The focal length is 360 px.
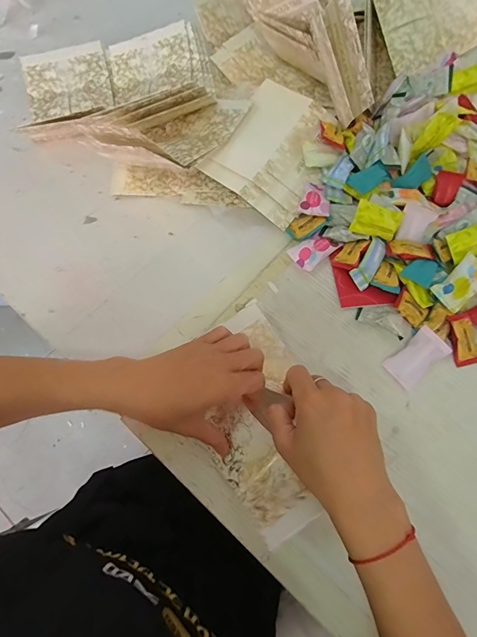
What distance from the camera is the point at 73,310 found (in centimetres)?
43.1

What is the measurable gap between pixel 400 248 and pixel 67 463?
42.82 inches

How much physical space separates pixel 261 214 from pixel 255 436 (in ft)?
0.905

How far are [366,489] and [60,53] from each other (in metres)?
0.730

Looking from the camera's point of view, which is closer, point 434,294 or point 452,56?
point 434,294

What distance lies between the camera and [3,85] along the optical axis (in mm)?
596

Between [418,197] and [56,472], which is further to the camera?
[56,472]

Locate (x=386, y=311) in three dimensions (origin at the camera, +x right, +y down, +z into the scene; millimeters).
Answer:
(166, -8, 408)

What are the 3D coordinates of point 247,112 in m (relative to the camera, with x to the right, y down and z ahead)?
(0.012, -0.271, 0.481)

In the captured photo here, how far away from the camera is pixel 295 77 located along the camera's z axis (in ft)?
1.858

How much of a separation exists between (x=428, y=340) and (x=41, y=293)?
44.9 cm

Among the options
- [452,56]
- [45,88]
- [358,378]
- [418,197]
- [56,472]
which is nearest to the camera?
[358,378]

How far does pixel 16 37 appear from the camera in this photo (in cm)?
64.2

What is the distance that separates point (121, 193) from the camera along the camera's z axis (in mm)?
494

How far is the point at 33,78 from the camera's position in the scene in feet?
1.874

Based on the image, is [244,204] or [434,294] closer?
[434,294]

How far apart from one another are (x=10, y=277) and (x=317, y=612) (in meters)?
0.482

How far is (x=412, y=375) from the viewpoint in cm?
38.7

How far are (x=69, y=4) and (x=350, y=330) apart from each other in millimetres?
807

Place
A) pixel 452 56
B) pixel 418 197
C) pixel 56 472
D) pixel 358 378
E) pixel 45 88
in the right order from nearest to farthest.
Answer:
1. pixel 358 378
2. pixel 418 197
3. pixel 452 56
4. pixel 45 88
5. pixel 56 472

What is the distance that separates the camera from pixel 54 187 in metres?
0.505

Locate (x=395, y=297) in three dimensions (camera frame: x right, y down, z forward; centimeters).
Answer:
(17.9, -2.4, 41.4)

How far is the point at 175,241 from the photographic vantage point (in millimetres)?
470
